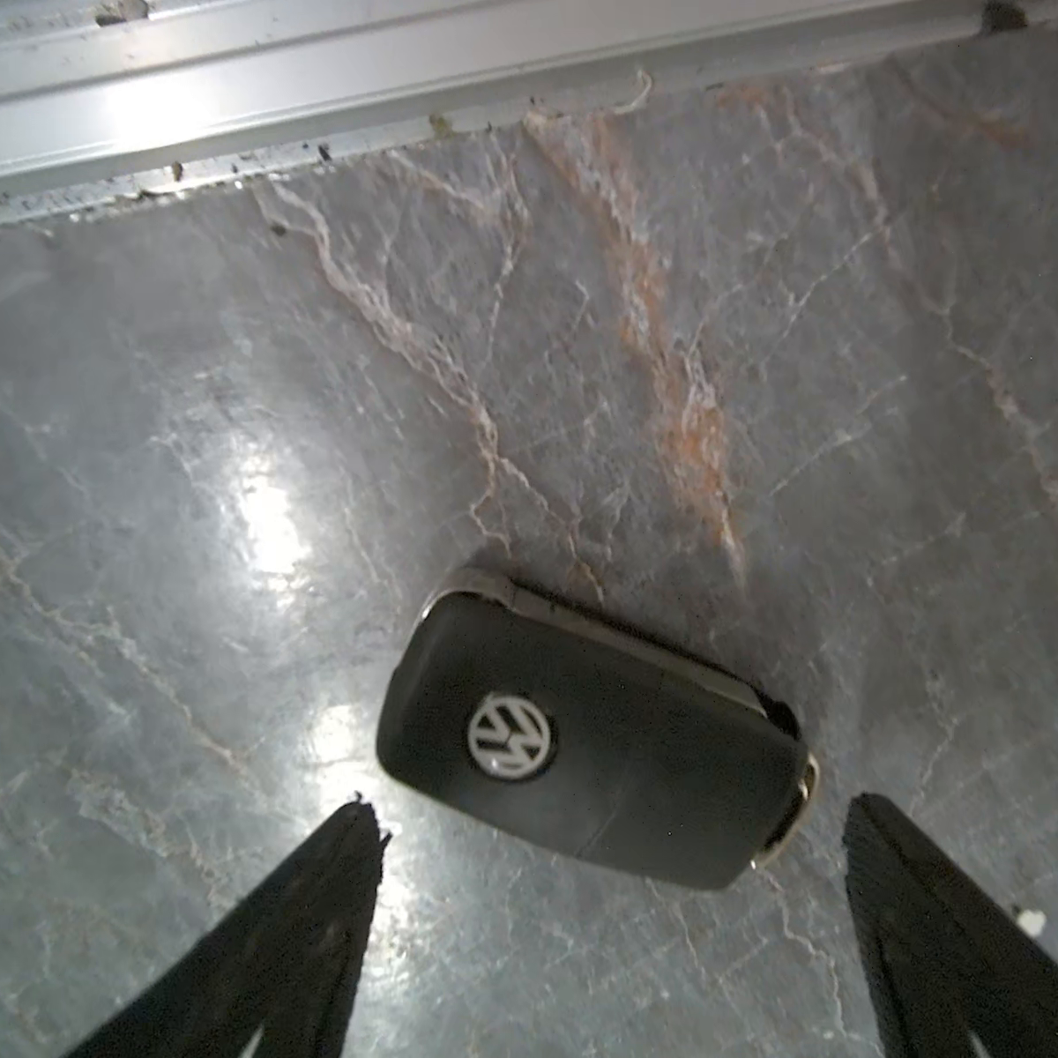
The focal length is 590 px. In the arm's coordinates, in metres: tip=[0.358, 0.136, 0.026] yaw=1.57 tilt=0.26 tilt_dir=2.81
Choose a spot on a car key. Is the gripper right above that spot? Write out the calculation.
Car key: pixel (593, 741)
Going straight down, the gripper lands at: (613, 841)
Offset right in the image ≈ -0.003 m
Offset up in the image ≈ 0.019 m
Image right, in the arm's axes = (cos(yaw), sin(yaw)) = (cos(1.57), sin(1.57)) = (0.001, 1.000)
Image up, in the arm's axes = (-sin(yaw), cos(yaw)) = (-1.000, 0.001)
Move = offset right × image right + offset up × image up = -0.003 × (0.001, 1.000) + 0.019 × (-1.000, 0.001) = (-0.019, -0.003) m
Goal = tip + move = (0.358, 0.136) + (-0.019, -0.003) = (0.339, 0.133) m
Distance to move = √((-0.019)² + (-0.003)²) = 0.019 m
Lined up (within 0.02 m)? 0.019 < 0.02, so yes
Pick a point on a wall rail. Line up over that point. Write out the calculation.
Wall rail: pixel (135, 100)
Going straight down, the gripper lands at: (613, 841)
Offset right in the image ≈ -0.067 m
Offset up in the image ≈ 0.105 m
Image right, in the arm's axes = (cos(yaw), sin(yaw)) = (cos(1.57), sin(1.57)) = (0.001, 1.000)
Image up, in the arm's axes = (-sin(yaw), cos(yaw)) = (-1.000, 0.001)
Move = offset right × image right + offset up × image up = -0.067 × (0.001, 1.000) + 0.105 × (-1.000, 0.001) = (-0.105, -0.067) m
Goal = tip + move = (0.358, 0.136) + (-0.105, -0.067) = (0.253, 0.069) m
Distance to move = √((-0.105)² + (-0.067)²) = 0.125 m
Already lined up (within 0.02 m)? 0.125 ≥ 0.02, so no
